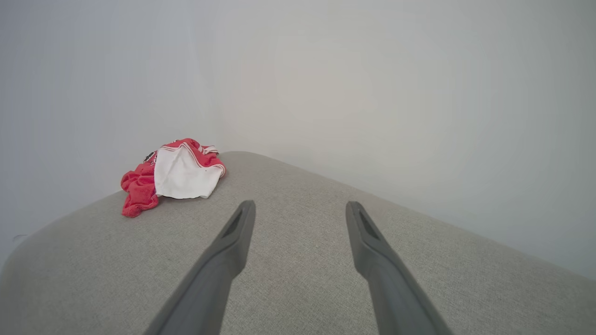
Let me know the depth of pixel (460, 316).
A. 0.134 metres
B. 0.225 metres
B

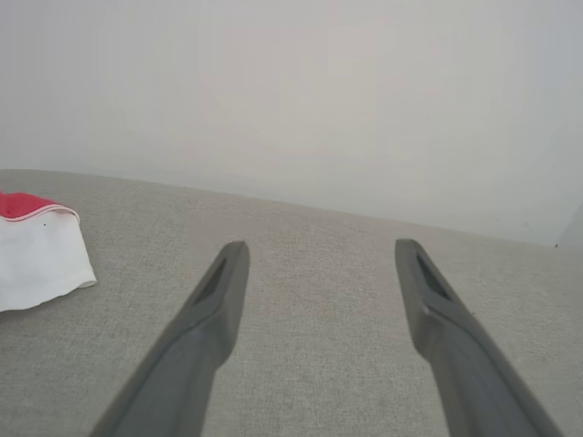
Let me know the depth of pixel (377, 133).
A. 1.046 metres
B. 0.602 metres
B

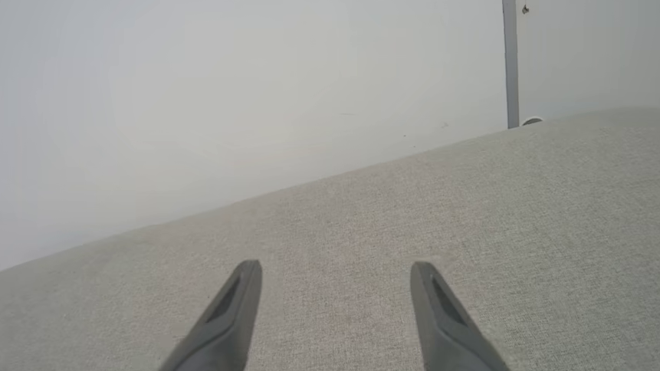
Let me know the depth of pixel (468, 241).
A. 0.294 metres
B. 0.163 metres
A

